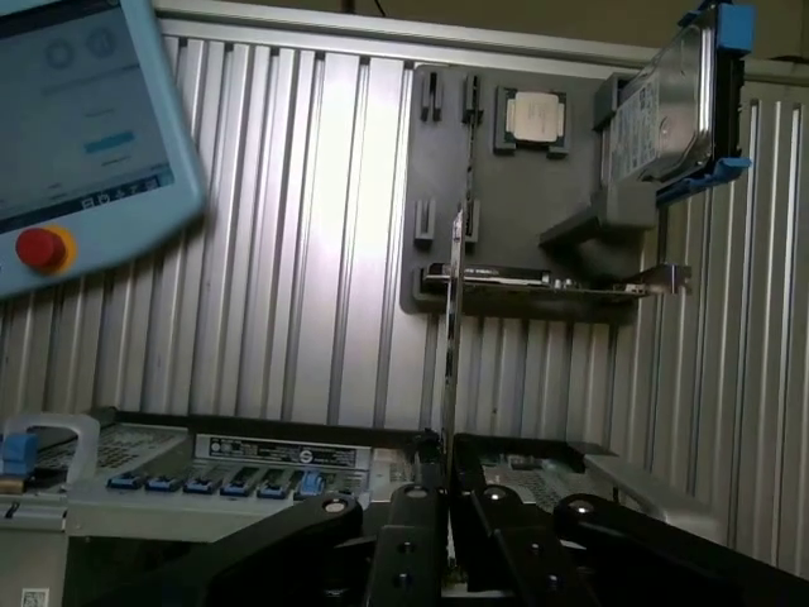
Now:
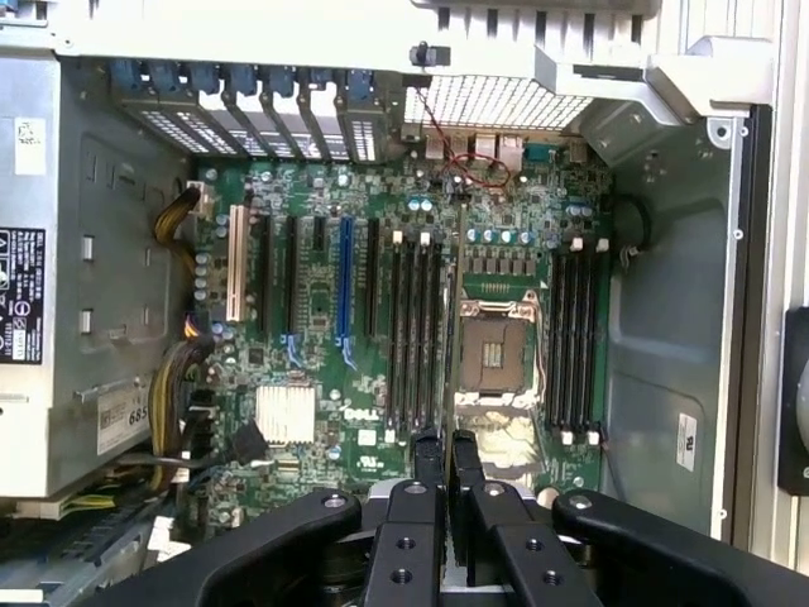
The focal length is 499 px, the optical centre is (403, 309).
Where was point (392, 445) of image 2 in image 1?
out of view
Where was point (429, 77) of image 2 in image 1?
hidden
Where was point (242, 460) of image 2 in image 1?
out of view
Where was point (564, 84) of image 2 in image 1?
hidden
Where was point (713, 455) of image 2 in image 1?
out of view
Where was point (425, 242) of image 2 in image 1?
hidden
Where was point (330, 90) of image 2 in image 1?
hidden
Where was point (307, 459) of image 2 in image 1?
out of view
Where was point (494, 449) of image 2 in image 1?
out of view
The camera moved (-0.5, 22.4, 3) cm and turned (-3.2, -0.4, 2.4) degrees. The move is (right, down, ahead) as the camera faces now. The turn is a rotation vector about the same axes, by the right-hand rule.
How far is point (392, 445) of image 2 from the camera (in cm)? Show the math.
Same point in image 1: out of view, so can't triangulate
Depth: about 38.8 cm
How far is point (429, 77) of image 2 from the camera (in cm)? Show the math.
Same point in image 1: hidden, so can't triangulate
Depth: about 24.2 cm
